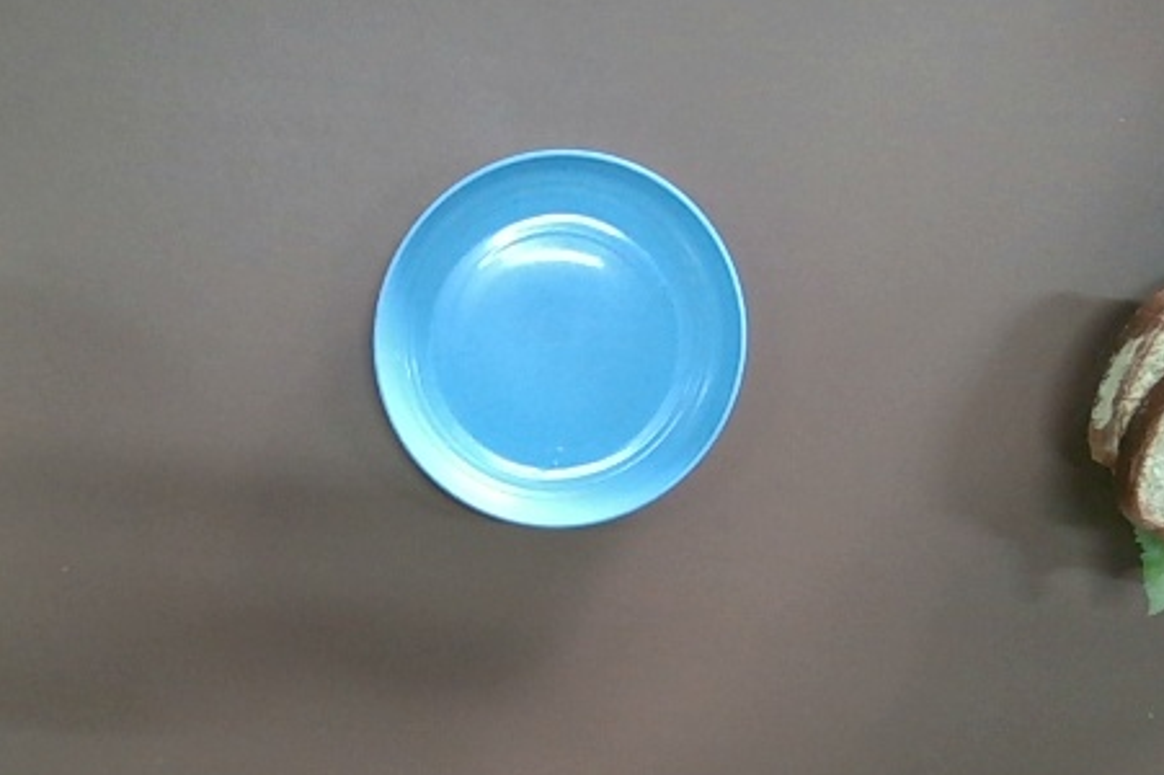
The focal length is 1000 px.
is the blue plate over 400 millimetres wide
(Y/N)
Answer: N
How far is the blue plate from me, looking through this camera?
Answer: roughly 549 millimetres
